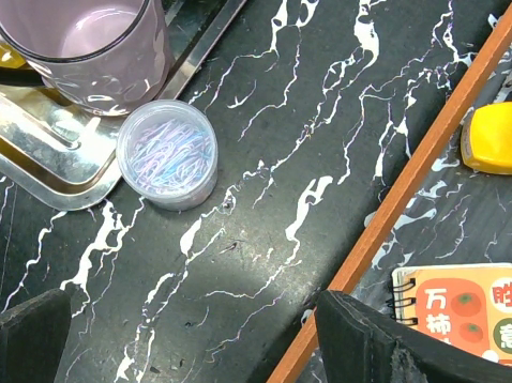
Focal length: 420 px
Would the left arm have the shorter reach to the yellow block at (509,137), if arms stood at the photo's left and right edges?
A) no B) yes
A) no

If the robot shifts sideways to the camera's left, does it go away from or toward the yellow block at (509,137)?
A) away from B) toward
A) away from

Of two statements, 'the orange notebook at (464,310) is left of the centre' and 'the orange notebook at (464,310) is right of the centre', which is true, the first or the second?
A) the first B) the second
B) the second

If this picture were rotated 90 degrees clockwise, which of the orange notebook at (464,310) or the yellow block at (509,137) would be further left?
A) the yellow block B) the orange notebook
B) the orange notebook

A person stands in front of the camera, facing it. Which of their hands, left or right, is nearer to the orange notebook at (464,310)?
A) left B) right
A) left

